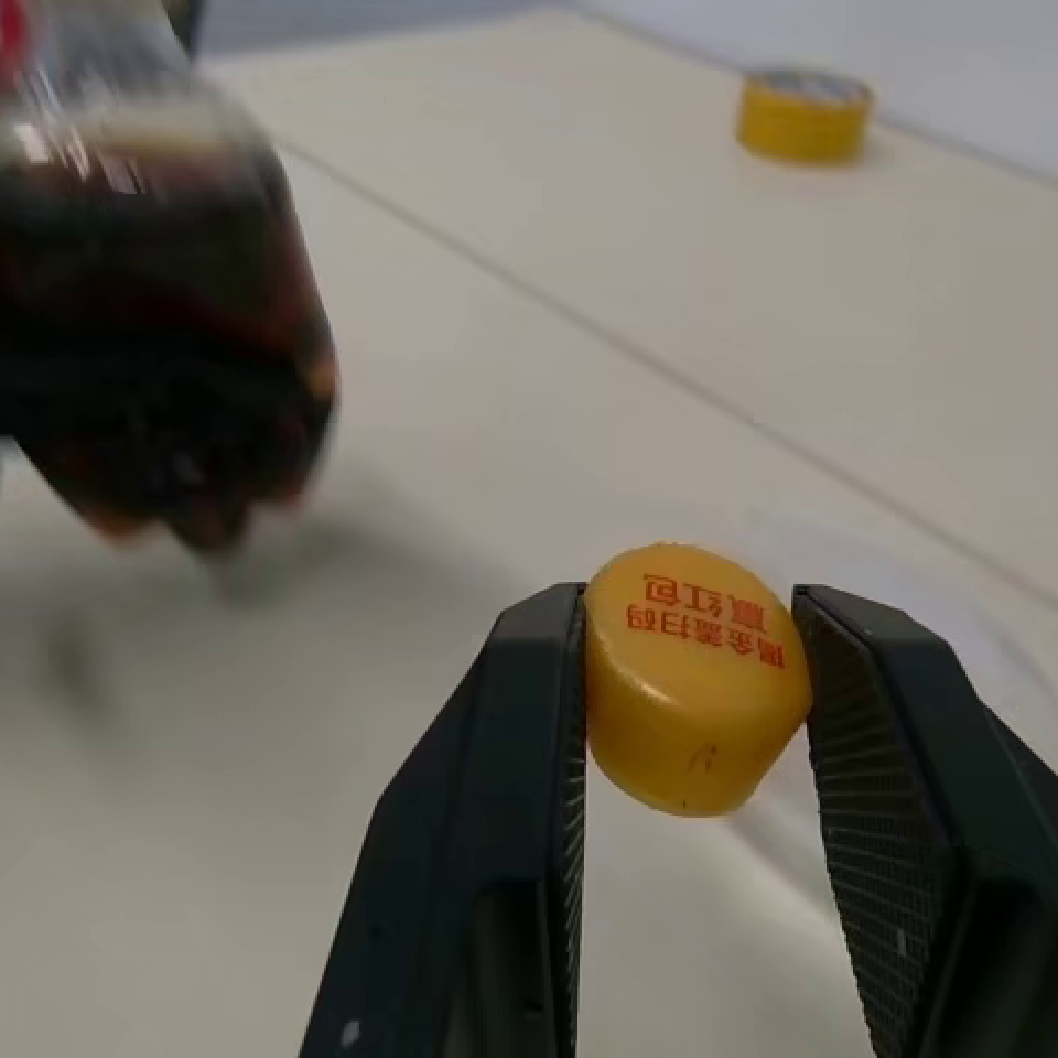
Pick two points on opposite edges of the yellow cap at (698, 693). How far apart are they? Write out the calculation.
Physical span ≈ 3.0 cm
Endpoints: (695, 547), (701, 813)
Apparent span = √((701 − 695)² + (813 − 547)²) = 266 px
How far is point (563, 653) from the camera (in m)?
0.077
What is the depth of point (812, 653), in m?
0.091
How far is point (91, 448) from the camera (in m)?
0.199
